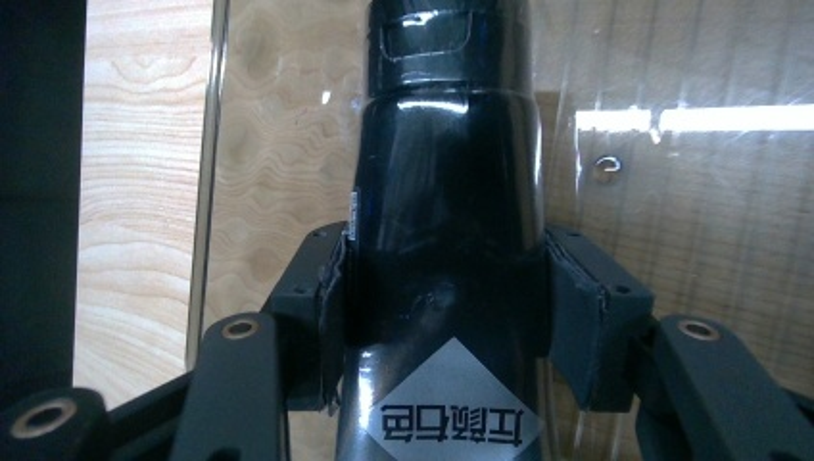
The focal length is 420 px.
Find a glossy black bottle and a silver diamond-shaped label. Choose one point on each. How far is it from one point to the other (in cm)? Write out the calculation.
Glossy black bottle: at (448, 267), depth ≈ 8.0 cm
Silver diamond-shaped label: at (450, 417), depth ≈ 7.8 cm
Difference in the image plane ≈ 2.8 cm
Depth difference = 8.0 − 7.8 = 0.2 cm
Total distance = √(difference in the image plane² + depth difference²) = √(2.8² + 0.2²) = 2.8 cm
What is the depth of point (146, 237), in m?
0.235
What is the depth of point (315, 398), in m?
0.075
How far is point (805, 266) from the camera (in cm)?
10.4
